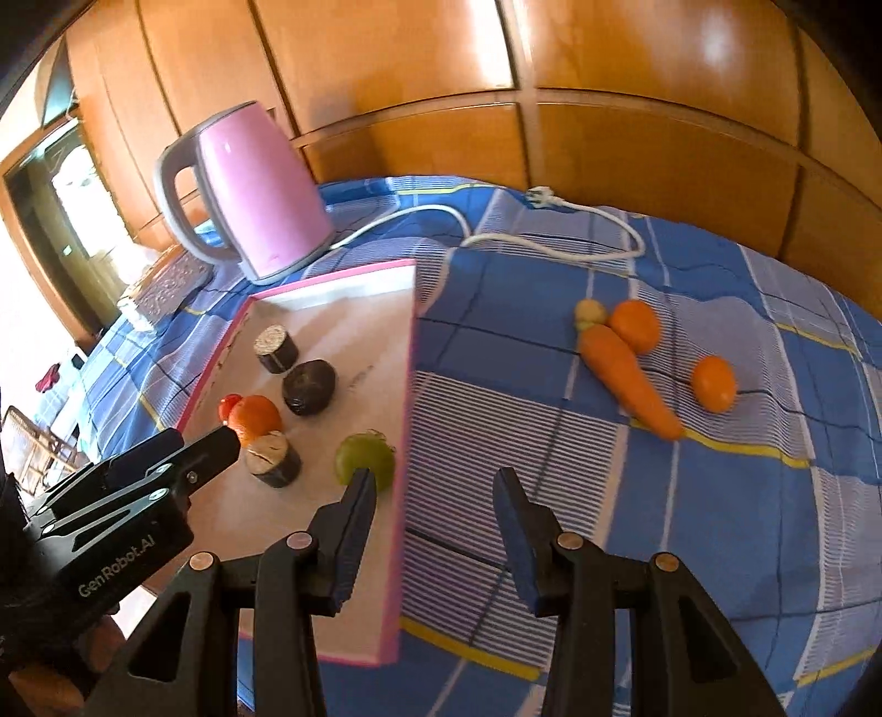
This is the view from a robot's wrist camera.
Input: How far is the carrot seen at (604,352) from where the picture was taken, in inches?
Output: Approx. 8 in
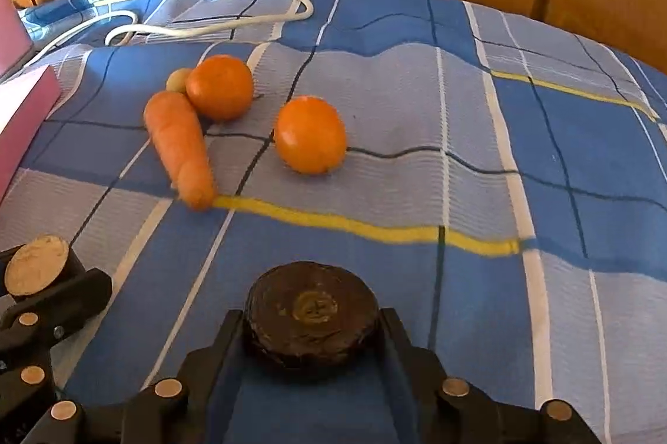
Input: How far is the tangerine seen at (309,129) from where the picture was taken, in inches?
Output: Approx. 6 in
